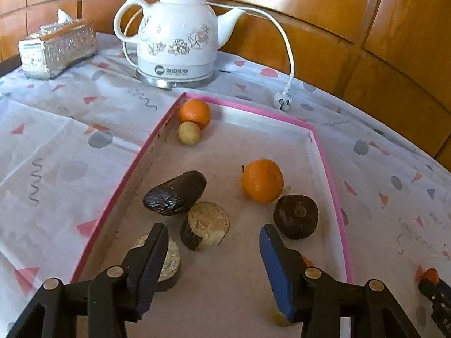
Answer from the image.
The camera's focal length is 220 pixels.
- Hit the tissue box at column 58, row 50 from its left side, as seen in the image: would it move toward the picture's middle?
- yes
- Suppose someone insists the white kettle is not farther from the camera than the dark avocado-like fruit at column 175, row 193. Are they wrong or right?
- wrong
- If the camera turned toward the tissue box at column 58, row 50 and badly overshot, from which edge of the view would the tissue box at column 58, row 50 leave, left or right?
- right
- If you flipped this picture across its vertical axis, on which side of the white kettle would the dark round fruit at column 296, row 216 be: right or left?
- left
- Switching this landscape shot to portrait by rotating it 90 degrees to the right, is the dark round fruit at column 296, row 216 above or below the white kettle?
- below
